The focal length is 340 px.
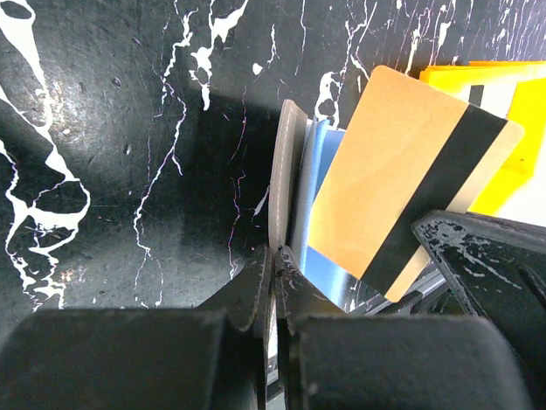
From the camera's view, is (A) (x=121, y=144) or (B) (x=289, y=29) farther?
(B) (x=289, y=29)

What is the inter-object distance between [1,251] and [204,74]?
0.104 m

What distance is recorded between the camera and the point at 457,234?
121 millimetres

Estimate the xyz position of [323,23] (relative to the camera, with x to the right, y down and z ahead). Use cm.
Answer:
(2.9, -10.3, 19.2)

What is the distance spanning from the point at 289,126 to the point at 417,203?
0.190 ft

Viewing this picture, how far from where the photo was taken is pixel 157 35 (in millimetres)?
134

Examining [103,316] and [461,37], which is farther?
[461,37]

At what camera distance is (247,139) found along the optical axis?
0.588 feet

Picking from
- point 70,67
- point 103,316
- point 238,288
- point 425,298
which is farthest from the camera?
point 425,298

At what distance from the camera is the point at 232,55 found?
6.26 inches

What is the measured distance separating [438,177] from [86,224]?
0.452ft

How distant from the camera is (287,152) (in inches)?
5.34

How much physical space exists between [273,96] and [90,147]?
0.313ft

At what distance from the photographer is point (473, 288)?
12.2 centimetres

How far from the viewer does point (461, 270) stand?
12.2 centimetres

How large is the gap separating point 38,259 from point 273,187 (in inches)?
3.66

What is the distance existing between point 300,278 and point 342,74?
0.159 metres

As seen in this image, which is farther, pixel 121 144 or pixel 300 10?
pixel 300 10

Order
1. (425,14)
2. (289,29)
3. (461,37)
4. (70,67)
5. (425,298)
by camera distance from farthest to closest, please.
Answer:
(425,298) > (461,37) > (425,14) > (289,29) > (70,67)

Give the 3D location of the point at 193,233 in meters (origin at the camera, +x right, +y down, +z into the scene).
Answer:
(-0.040, 0.015, 0.173)

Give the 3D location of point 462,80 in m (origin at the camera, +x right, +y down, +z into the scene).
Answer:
(0.130, -0.085, 0.231)

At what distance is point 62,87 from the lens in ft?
0.386

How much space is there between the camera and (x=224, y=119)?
16.6 centimetres
